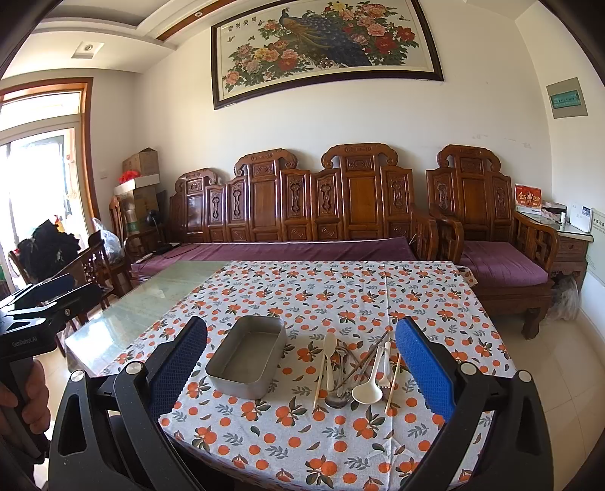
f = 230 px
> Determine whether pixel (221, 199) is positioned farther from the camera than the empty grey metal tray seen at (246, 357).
yes
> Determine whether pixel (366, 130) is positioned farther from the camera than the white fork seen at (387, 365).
yes
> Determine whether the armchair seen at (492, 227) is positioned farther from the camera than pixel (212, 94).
no
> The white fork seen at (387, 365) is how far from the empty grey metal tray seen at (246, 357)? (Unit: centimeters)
Around 31.1 cm.
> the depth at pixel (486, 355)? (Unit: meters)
Pixel (486, 355) sits about 0.361 m away.
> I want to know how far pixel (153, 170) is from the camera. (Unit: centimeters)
Somewhere near 191.4 cm.
